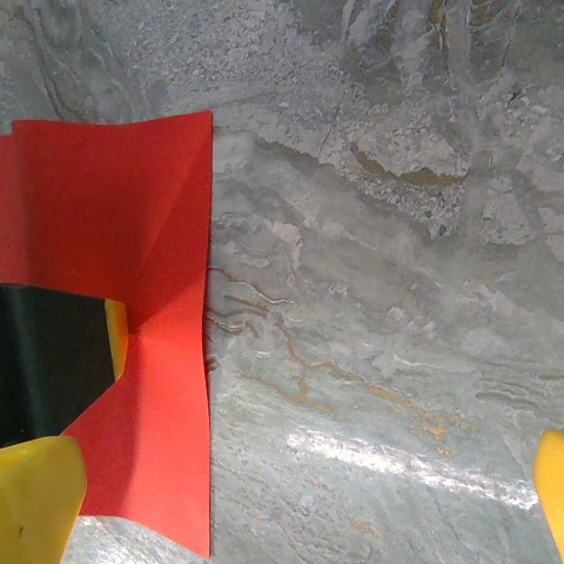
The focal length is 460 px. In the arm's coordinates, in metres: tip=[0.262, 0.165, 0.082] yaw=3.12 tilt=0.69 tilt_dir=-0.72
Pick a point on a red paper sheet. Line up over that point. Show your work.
Red paper sheet: at (103, 205)
Going straight down, the gripper lands at: (418, 384)
Offset right in the picture ≈ -0.157 m
Offset up in the picture ≈ 0.074 m
Picture right, in the arm's axes = (cos(yaw), sin(yaw)) = (cos(3.12), sin(3.12)) = (-1.000, 0.022)
Picture up, in the arm's axes = (-sin(yaw), cos(yaw)) = (-0.022, -1.000)
Move = offset right × picture right + offset up × picture up = -0.157 × (-1.000, 0.022) + 0.074 × (-0.022, -1.000) = (0.155, -0.077) m
Goal = tip + move = (0.262, 0.165) + (0.155, -0.077) = (0.417, 0.088) m
Distance to move = √(0.155² + (-0.077)²) = 0.173 m
Already lined up (within 0.02 m)? 0.173 ≥ 0.02, so no
